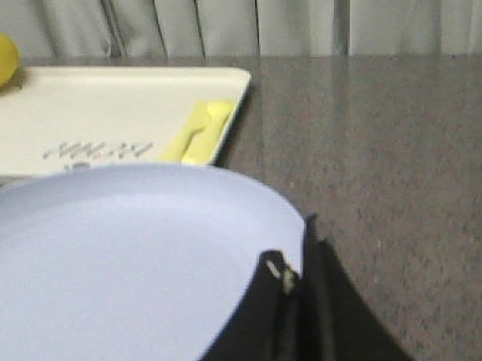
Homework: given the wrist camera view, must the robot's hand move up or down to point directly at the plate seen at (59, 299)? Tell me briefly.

In the picture, down.

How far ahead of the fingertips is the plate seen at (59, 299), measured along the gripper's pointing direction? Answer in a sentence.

That'd be 17.2 cm.

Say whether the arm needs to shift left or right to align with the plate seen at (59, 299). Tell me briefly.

Left, I think.

